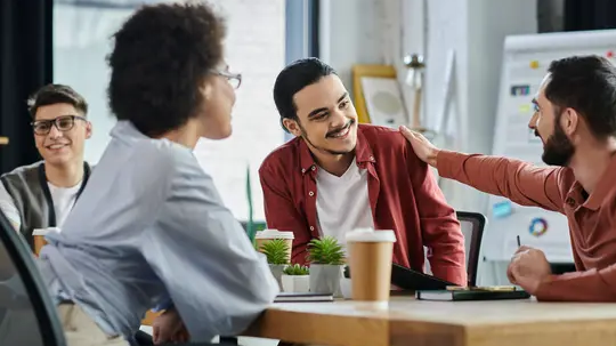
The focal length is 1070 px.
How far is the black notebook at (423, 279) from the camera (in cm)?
228.5
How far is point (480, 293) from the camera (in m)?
2.043
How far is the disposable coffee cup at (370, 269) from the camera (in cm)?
187.3
